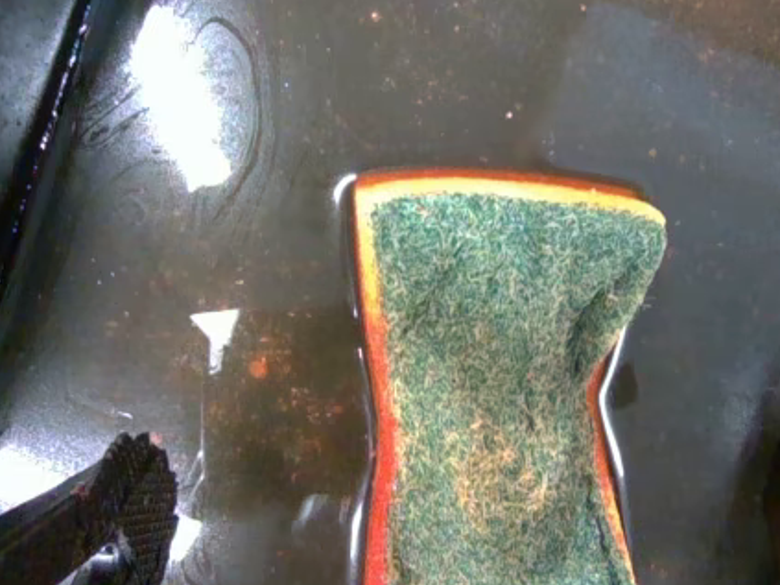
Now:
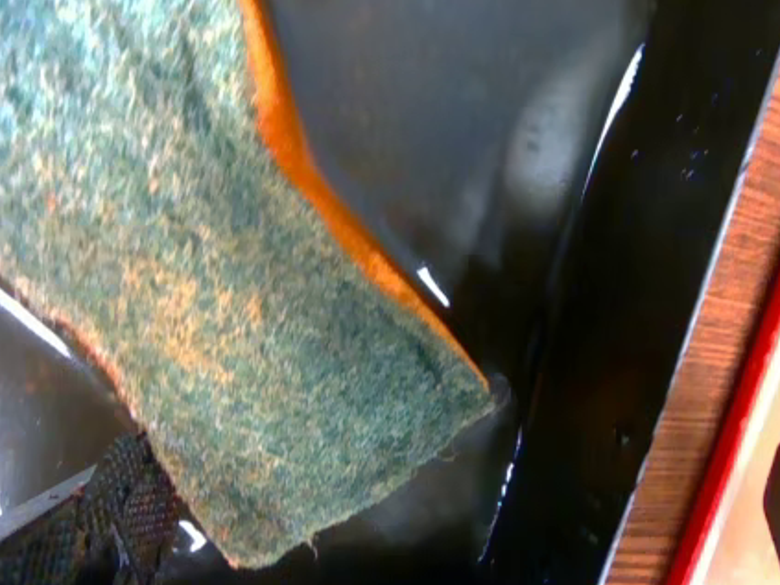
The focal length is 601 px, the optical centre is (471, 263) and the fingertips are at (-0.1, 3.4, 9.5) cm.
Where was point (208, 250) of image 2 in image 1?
[534, 435]
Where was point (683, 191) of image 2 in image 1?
out of view
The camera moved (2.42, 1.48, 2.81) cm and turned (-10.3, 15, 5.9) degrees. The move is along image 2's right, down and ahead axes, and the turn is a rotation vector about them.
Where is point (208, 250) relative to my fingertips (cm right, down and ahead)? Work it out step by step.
Match in image 1: (534, 435)
Lens distortion: small
With the camera's turn undone = (534, 435) rotated by (10.3, -15, -5.9) degrees = (387, 324)
Parallax in x = 387 - 208 = 179 px
Pixels from centre = 387 - 471 = -84 px
Depth = (focal length · move right - pixels from centre · move ahead) / parallax = (601 · 2.42 - (-84) · 2.81) / 179 = (1454.42 - (-236.04)) / 179 = 1690.46 / 179 = 9.4 cm
Right of the camera = (x - centre x) · depth / focal length = (208 - 471) · 9.4 / 601 = -4.1 cm
Down from the camera = (y - centre y) · depth / focal length = (250 - 263) · 9.4 / 601 = -0.2 cm
From the fingertips = (right, down, depth) - fingertips = (-4.1, -0.2, 9.4) - (-0.1, 3.4, 9.5) = (-4.0, -3.6, -0.1) cm
Would closing now pinch that exact spot? no
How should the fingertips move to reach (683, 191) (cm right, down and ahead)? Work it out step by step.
Match in image 1: out of view, so can't triangulate
Depth by eye ≈ 11.0 cm
Right of the camera = (x - centre x) · depth / focal length = (683 - 471) · 11.0 / 601 = 3.9 cm
Down from the camera = (y - centre y) · depth / focal length = (191 - 263) · 11.0 / 601 = -1.3 cm
From the fingertips = (right, down, depth) - fingertips = (3.9, -1.3, 11.0) - (-0.1, 3.4, 9.5) = (4.0, -4.7, 1.5) cm
Would closing now pinch that exact spot? no
